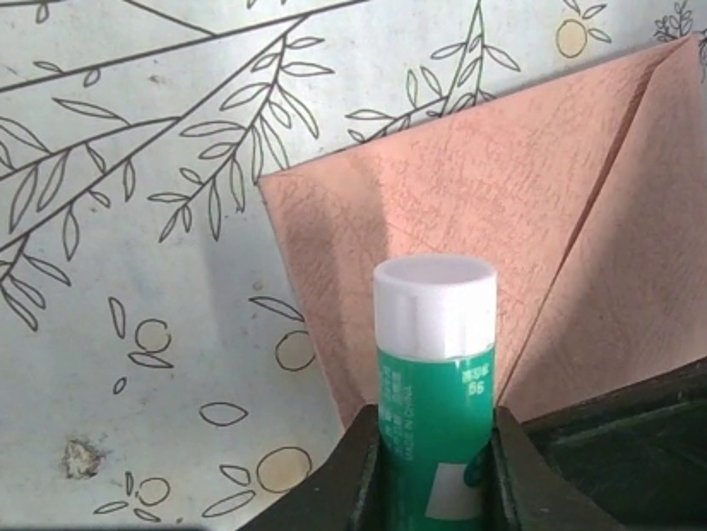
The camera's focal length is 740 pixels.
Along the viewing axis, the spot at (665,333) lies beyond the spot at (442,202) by 37 mm.
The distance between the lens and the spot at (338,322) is 144 mm.
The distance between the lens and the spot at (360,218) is 141 mm.
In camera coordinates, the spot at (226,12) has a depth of 126 mm.
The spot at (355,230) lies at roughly 142 mm from the camera.
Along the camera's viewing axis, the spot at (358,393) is 149 mm out.
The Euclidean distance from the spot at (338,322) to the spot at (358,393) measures 16 mm.
